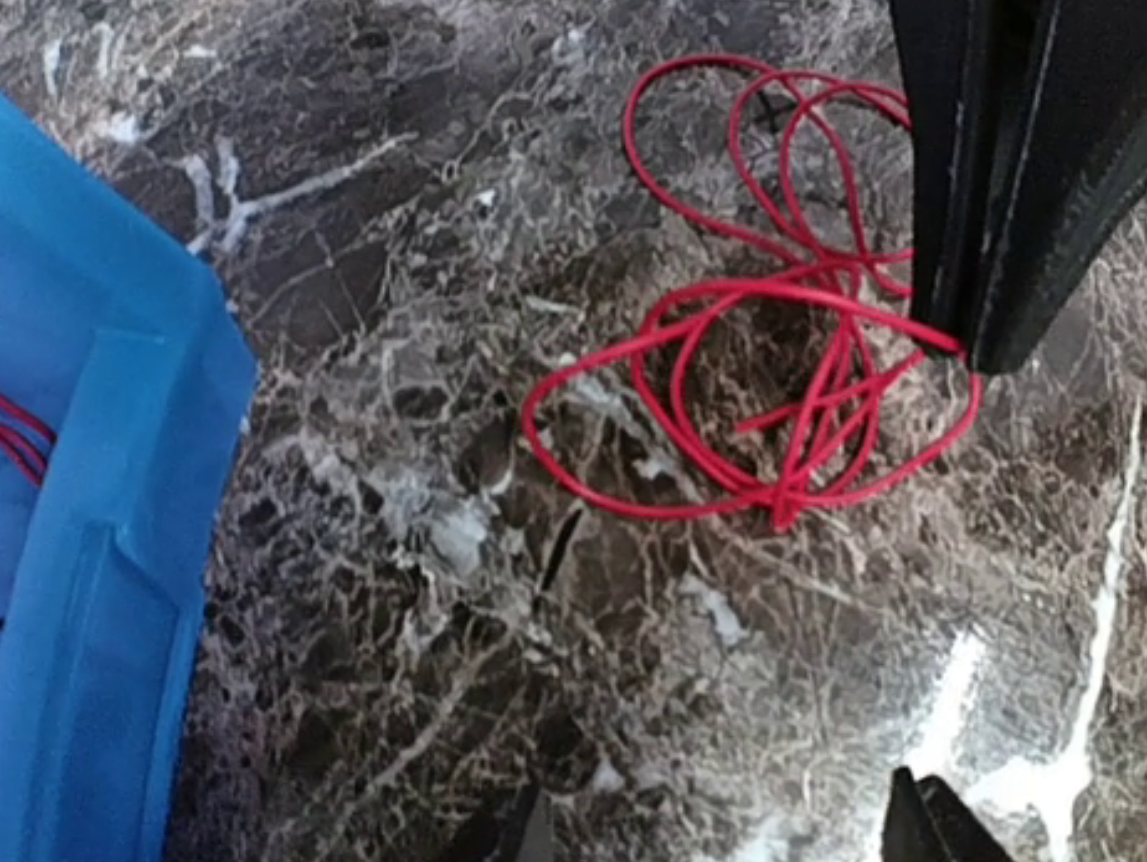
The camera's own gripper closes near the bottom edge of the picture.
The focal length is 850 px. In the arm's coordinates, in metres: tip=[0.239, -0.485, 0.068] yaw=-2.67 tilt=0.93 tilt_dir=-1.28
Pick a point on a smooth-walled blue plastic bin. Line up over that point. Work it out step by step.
Smooth-walled blue plastic bin: pixel (60, 299)
Spot straight below the gripper: (650, 812)
Gap right in the image ≈ -0.092 m
Gap up in the image ≈ 0.056 m
Image right, in the arm's axes = (cos(yaw), sin(yaw)) = (cos(-2.67), sin(-2.67)) = (-0.891, -0.454)
Image up, in the arm's axes = (-sin(yaw), cos(yaw)) = (0.454, -0.891)
Move = gap right × image right + gap up × image up = -0.092 × (-0.891, -0.454) + 0.056 × (0.454, -0.891) = (0.107, -0.008) m
Target = tip + move = (0.239, -0.485) + (0.107, -0.008) = (0.346, -0.493) m
Length of the move = √(0.107² + (-0.008)²) = 0.107 m
Lined up before moving (within 0.02 m)? 0.107 ≥ 0.02, so no
